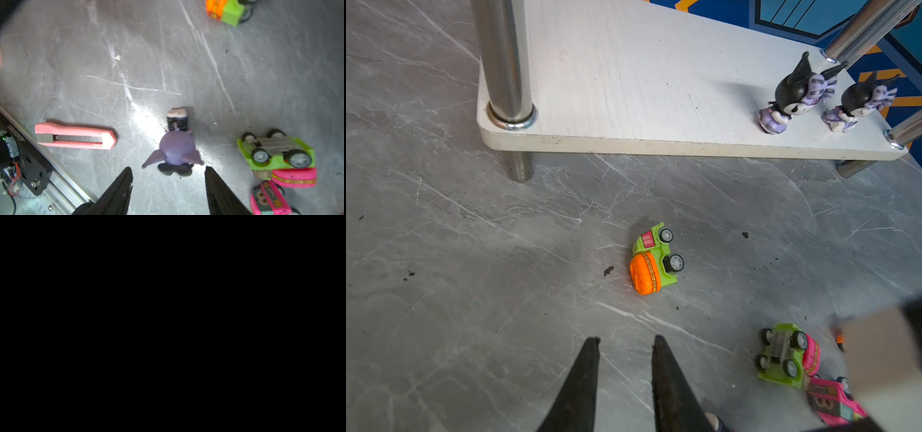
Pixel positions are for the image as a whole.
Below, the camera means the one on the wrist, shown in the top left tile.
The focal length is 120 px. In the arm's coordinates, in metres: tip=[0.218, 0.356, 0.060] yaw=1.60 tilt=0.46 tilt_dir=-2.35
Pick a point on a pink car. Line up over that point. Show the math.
Pink car: pixel (268, 199)
Spot straight below the gripper: (170, 164)
Gap right in the picture ≈ 0.082 m
Gap up in the picture ≈ -0.030 m
Picture right, in the arm's axes = (cos(yaw), sin(yaw)) = (cos(1.60), sin(1.60)) = (-0.029, 1.000)
Picture up, in the arm's axes = (-sin(yaw), cos(yaw)) = (-1.000, -0.029)
Move = gap right · picture right + gap up · picture up = 0.082 · (-0.029, 1.000) + (-0.030) · (-1.000, -0.029) = (0.028, 0.083) m
New position = tip + move = (0.218, 0.356) + (0.028, 0.083) = (0.246, 0.439) m
Distance to move = √(0.028² + 0.083²) = 0.088 m
Lined up already (within 0.02 m)? 0.088 ≥ 0.02, so no
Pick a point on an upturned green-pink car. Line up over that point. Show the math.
Upturned green-pink car: pixel (275, 152)
Spot straight below the gripper: (170, 164)
Gap right in the picture ≈ 0.080 m
Gap up in the picture ≈ 0.015 m
Picture right, in the arm's axes = (cos(yaw), sin(yaw)) = (cos(1.60), sin(1.60)) = (-0.029, 1.000)
Picture up, in the arm's axes = (-sin(yaw), cos(yaw)) = (-1.000, -0.029)
Move = gap right · picture right + gap up · picture up = 0.080 · (-0.029, 1.000) + 0.015 · (-1.000, -0.029) = (-0.017, 0.080) m
New position = tip + move = (0.218, 0.356) + (-0.017, 0.080) = (0.201, 0.436) m
Distance to move = √((-0.017)² + 0.080²) = 0.082 m
Lined up already (within 0.02 m)? 0.082 ≥ 0.02, so no
